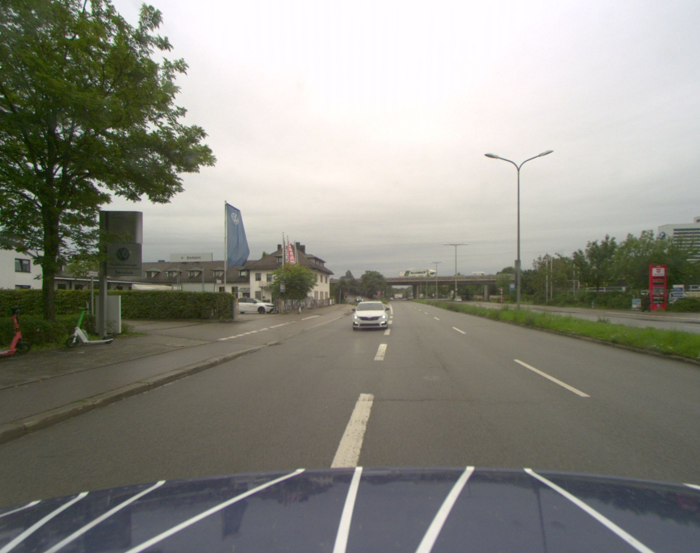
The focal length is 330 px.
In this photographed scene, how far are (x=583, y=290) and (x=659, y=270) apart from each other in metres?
14.5

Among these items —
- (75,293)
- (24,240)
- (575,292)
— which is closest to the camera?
(24,240)

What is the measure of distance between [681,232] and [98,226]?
147ft

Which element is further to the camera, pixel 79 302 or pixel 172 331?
pixel 79 302

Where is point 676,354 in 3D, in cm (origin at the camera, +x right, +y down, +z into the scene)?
(717, 172, 689)

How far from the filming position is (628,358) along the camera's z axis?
7.69 m

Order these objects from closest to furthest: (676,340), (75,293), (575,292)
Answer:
1. (676,340)
2. (75,293)
3. (575,292)

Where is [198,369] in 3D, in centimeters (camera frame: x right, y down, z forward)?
(-369, 229, 798)

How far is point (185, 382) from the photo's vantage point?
7.21m

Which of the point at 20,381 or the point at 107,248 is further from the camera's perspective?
the point at 107,248

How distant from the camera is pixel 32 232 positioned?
1130 centimetres

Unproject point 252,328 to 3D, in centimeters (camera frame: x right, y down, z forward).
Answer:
(-532, 287, 1801)

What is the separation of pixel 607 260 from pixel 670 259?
22.6 feet

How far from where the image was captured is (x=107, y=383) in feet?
21.7

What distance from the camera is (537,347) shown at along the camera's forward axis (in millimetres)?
9552

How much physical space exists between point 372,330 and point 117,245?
426 inches

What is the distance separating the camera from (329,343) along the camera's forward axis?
12.5m

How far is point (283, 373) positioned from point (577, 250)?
151 feet

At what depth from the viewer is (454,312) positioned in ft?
99.1

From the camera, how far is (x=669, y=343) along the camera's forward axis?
7412 mm

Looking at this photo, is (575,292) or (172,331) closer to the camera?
(172,331)

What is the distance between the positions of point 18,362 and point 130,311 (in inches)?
505

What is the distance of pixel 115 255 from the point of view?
40.7 ft
